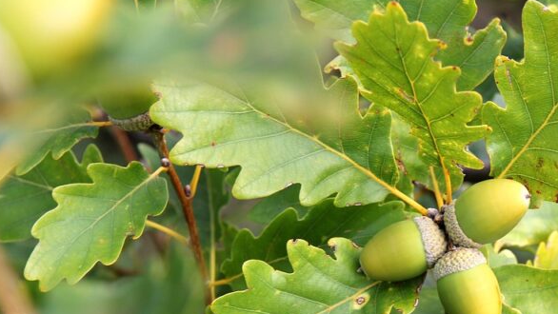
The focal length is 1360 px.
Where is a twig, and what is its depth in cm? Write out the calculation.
Pixel: (186, 206)
Edges: (160, 131), (209, 299)
Apparent size = sqrt((209 - 160)**2 + (299 - 131)**2) = 175 px
Actual size ~ 5.3 cm
Depth = focal length * actual size / apparent size = 1360 * 5.3 / 175 = 41.2 cm
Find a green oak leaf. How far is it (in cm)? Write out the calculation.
Pixel: (282, 142)
Edges: (149, 112), (395, 165)
Apparent size = sqrt((395 - 149)**2 + (165 - 112)**2) = 252 px
Actual size ~ 6.9 cm
Depth = focal length * actual size / apparent size = 1360 * 6.9 / 252 = 37.2 cm
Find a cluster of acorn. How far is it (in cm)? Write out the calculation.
Pixel: (452, 251)
Edges: (372, 278), (528, 198)
Apparent size = sqrt((528 - 372)**2 + (278 - 198)**2) = 175 px
Actual size ~ 4.7 cm
Depth = focal length * actual size / apparent size = 1360 * 4.7 / 175 = 36.5 cm
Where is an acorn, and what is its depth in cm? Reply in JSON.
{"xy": [49, 9], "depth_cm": 23.1}
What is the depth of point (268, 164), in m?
0.374
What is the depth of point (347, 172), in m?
0.383
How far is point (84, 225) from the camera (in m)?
0.389
